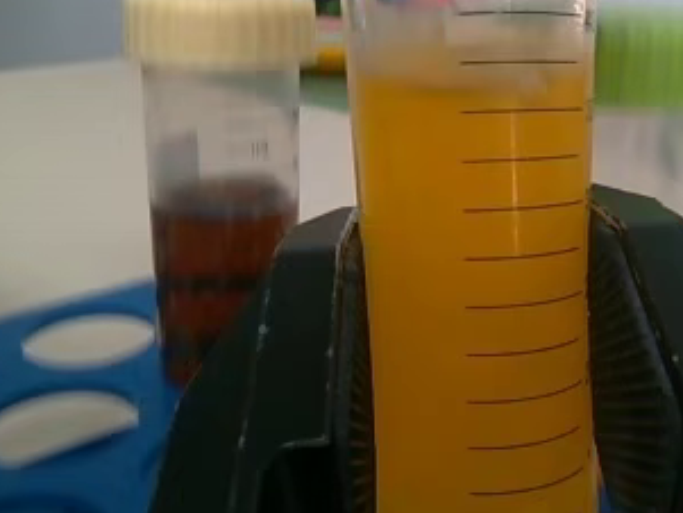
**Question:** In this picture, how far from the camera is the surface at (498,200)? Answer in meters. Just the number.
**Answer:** 0.088

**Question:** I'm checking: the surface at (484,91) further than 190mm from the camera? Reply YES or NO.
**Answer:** NO

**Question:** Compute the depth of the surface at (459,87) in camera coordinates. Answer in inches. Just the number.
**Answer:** 3.4

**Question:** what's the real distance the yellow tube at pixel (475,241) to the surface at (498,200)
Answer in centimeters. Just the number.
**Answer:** 0.5

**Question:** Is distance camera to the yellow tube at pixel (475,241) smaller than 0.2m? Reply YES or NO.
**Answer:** YES

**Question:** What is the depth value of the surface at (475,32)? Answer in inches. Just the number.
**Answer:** 3.3

